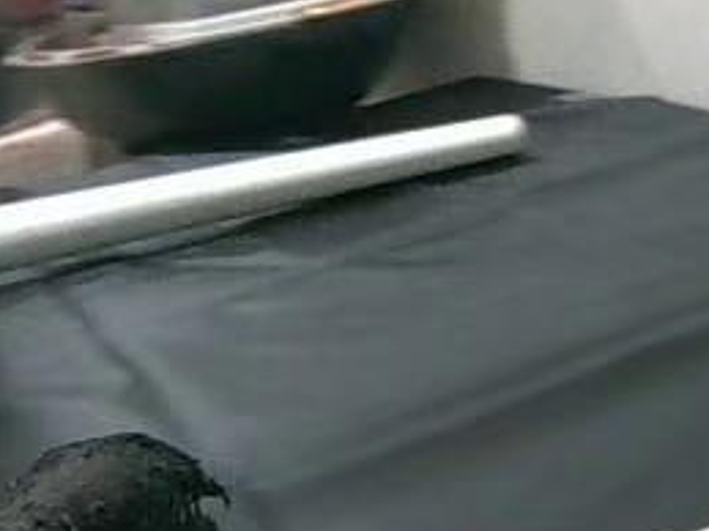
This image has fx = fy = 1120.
> If I'm looking through this camera, how far away is the surface at (x=346, y=365) (cm)? No need to be exact. Leave out the unit.
50
> Please tell me the depth of the surface at (x=223, y=442) as seen from the camera. (Unit: cm) No need to be exact. Leave out the unit.
45
> What's the distance to the surface at (x=628, y=335) from the camera position (cm)? No need to be exact. Leave out the unit.
48
> the camera and the surface at (x=568, y=376) more than 18 cm apart? Reply YES or NO.
YES
> Which is closer: the surface at (x=86, y=127), the surface at (x=316, y=496)?
surface at (x=316, y=496)
